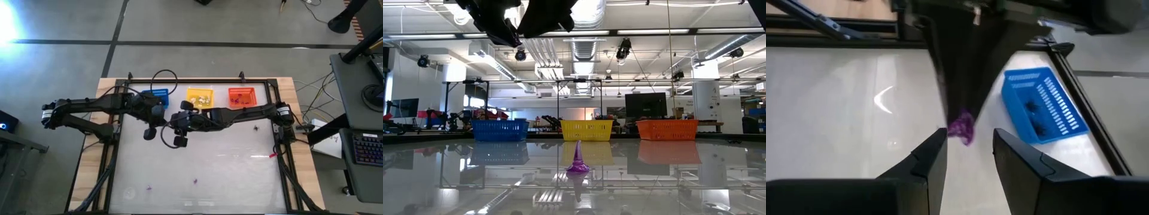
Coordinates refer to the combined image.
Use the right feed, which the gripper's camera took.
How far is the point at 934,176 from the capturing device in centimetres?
6.6

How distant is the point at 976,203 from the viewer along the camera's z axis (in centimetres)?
29.6

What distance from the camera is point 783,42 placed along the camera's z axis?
0.368 metres

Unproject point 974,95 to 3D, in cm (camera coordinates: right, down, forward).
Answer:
(1.0, -0.7, 11.7)

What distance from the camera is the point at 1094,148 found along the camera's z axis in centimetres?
39.4

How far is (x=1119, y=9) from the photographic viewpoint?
0.334ft

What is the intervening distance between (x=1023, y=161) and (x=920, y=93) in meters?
0.325

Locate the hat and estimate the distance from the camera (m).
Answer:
[962,129], 0.122 m

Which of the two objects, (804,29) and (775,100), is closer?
(775,100)

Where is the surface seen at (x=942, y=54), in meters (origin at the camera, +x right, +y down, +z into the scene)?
(-0.008, -0.028, 0.102)

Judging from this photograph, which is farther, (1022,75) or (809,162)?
(1022,75)

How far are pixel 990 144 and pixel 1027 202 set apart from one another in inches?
11.22

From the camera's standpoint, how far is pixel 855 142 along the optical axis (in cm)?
30.7

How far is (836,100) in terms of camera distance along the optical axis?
0.337 m

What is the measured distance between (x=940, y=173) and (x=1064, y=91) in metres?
0.375

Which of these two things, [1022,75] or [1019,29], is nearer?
[1019,29]

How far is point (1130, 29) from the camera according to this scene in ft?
0.358

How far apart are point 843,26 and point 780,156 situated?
0.277 m
